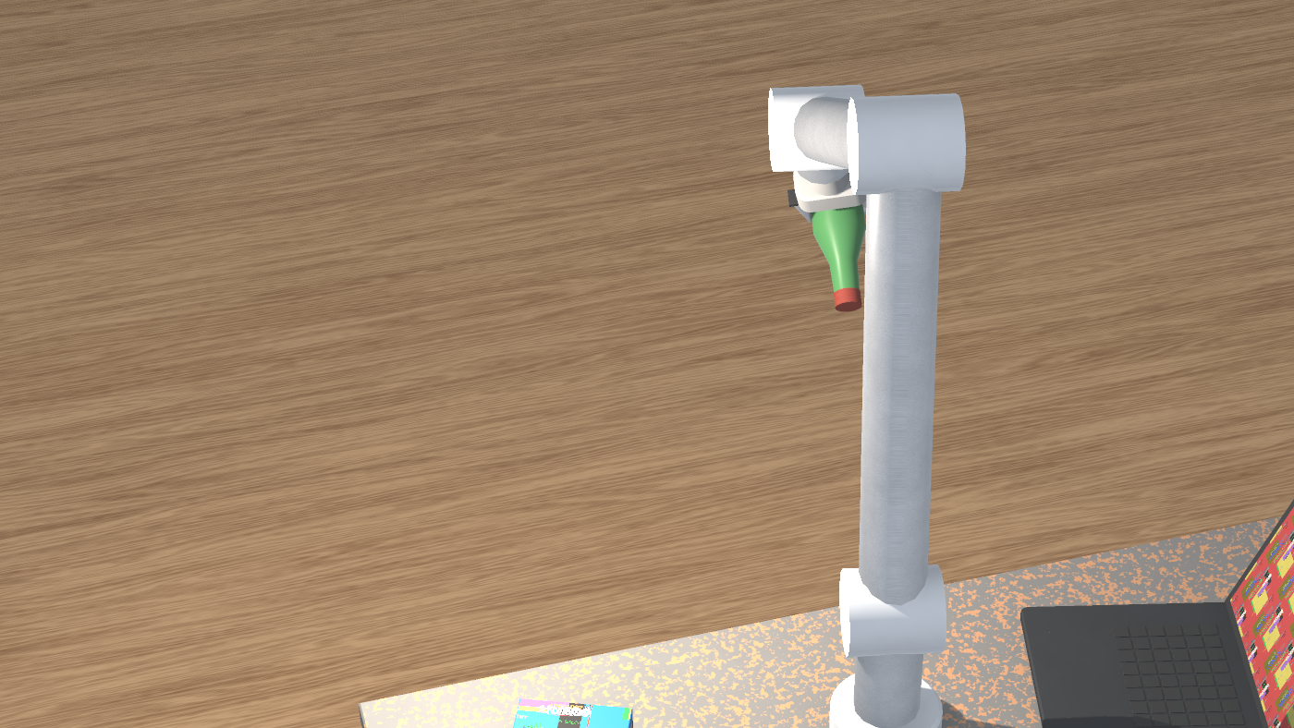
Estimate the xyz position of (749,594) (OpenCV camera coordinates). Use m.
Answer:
(0.160, 0.361, 3.910)

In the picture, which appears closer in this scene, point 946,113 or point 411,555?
point 946,113

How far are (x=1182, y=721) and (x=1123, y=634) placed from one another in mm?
136

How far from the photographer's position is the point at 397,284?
4589 mm

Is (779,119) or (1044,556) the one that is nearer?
(779,119)

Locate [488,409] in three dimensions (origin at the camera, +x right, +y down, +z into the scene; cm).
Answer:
(-27.2, 7.9, 429.0)

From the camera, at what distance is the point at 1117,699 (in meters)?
2.596

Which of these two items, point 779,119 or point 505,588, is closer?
point 779,119

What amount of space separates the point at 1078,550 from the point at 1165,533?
0.149 meters

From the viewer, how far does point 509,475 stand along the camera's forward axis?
13.614 ft

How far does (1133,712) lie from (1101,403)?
174.7cm

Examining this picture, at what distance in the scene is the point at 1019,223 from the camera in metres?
4.717

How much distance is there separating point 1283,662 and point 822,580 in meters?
1.428

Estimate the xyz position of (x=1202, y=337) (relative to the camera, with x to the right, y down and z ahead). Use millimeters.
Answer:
(982, -47, 4424)

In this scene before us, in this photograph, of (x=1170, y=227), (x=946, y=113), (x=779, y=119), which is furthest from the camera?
(x=1170, y=227)

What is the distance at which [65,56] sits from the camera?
526.1 centimetres

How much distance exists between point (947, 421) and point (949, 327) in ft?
0.885

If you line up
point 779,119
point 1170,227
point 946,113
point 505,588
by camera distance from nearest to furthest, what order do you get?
point 946,113, point 779,119, point 505,588, point 1170,227

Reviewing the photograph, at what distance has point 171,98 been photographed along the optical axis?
5.121m

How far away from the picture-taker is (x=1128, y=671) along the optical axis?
2.628m

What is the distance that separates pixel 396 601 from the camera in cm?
390.9

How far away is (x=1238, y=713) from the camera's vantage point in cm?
257.7

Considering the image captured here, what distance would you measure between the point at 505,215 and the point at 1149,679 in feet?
7.769
